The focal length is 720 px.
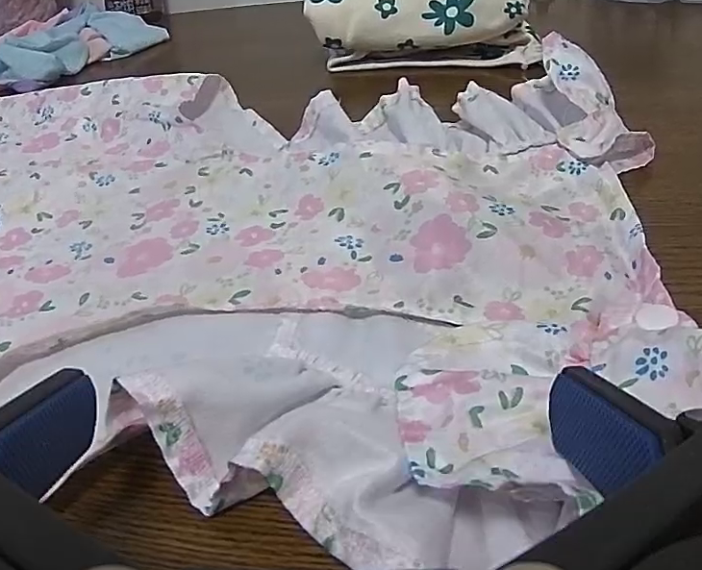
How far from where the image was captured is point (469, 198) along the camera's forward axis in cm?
27.2

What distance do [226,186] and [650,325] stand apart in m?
0.197

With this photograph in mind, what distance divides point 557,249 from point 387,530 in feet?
0.440

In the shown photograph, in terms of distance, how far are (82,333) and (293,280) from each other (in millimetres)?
75

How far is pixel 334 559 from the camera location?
154 mm

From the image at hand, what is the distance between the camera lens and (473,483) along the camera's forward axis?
0.506 ft

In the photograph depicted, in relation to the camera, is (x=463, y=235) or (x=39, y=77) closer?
(x=463, y=235)

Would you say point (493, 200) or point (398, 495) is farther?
point (493, 200)

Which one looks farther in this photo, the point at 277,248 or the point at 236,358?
the point at 277,248

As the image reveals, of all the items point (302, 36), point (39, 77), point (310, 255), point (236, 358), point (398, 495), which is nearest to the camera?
point (398, 495)

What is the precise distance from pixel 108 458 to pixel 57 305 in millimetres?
83

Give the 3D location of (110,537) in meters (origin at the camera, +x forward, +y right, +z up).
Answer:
(0.164, -0.058, -0.064)

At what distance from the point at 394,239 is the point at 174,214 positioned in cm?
10.3

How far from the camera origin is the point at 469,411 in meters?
0.177

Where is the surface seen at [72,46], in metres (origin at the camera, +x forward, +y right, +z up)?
(0.554, -0.237, 0.198)

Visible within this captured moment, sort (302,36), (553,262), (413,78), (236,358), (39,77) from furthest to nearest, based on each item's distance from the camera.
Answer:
(302,36) > (39,77) > (413,78) > (553,262) > (236,358)

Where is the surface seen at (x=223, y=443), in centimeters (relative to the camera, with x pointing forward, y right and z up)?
(17.5, -3.1, -4.0)

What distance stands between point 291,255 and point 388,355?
69mm

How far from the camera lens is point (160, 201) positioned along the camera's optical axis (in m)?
0.317

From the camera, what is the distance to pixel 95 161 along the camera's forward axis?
0.358m

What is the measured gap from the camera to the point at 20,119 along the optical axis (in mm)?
418

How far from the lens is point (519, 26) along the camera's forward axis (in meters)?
0.442

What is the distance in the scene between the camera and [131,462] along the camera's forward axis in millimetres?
184
